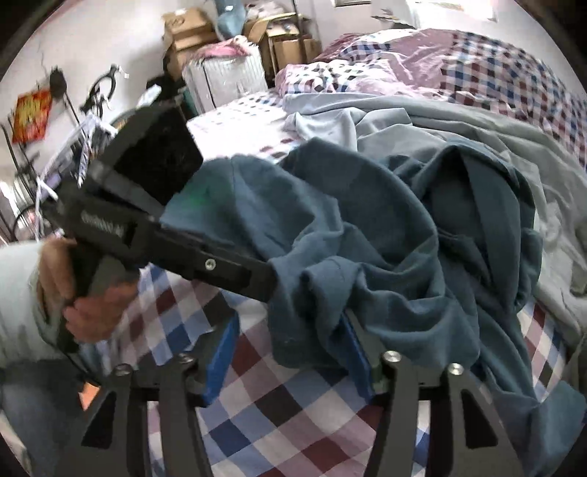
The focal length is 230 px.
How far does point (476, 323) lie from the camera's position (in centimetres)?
12.4

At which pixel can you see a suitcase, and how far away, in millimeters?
(227,76), 922 millimeters

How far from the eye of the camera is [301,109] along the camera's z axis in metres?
0.47

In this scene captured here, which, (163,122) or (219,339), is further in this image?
(163,122)

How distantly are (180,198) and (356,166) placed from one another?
0.609 feet

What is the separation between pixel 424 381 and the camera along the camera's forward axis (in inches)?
2.41

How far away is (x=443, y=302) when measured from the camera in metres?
0.12

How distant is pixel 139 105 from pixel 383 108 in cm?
153.8

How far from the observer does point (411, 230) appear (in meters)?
0.15

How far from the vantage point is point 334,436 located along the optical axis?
0.356 ft

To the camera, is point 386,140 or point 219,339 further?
point 386,140

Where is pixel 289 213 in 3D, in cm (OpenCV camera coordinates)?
(0.0, -3.7, 19.8)

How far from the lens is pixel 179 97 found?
1.21 m

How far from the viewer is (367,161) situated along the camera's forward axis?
174 mm

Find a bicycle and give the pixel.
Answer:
(98, 95)

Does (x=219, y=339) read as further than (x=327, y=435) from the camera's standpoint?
No

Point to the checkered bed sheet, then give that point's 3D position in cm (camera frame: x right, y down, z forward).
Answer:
(293, 422), at (0.3, 11.0, 11.9)

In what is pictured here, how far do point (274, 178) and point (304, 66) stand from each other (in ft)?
2.30

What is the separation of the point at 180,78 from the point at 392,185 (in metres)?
1.72

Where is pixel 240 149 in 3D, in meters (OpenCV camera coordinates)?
(-0.097, -0.209, 0.407)
